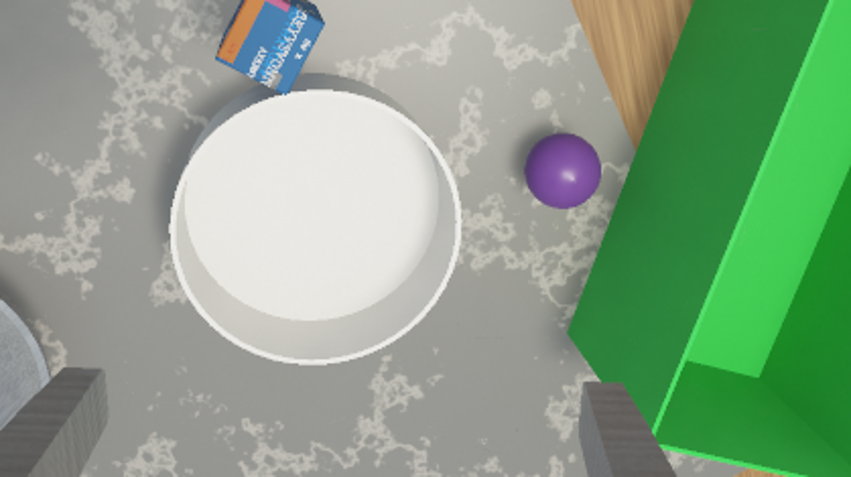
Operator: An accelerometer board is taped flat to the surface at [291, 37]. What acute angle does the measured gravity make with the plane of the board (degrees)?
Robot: 90°
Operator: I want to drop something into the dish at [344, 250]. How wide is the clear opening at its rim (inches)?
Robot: 5 in
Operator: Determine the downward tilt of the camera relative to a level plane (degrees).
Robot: 68°
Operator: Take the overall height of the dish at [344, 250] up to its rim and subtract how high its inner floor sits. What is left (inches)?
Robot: 2 in
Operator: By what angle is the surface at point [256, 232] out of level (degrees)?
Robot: 0°
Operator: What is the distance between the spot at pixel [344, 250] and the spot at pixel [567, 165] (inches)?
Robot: 5 in
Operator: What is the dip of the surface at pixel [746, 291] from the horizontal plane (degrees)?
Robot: 0°
